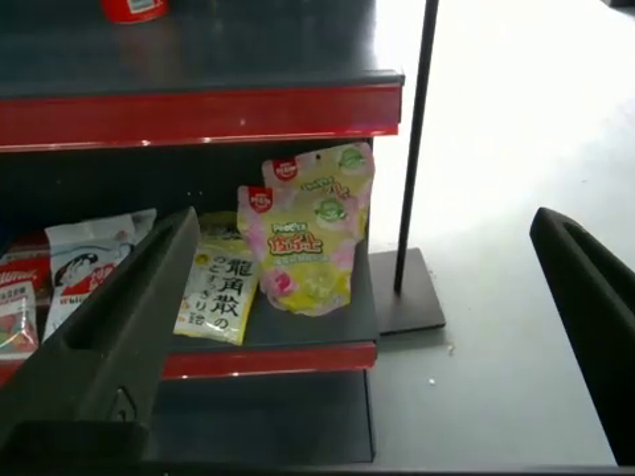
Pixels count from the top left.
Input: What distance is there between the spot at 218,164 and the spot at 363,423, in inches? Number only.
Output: 25.0
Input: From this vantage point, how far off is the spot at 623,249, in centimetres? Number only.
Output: 140.1
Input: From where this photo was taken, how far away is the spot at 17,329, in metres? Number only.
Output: 0.673
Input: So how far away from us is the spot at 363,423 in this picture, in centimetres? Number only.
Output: 96.0
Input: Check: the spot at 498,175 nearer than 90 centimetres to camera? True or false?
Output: false
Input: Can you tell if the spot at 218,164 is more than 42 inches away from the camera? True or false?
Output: false
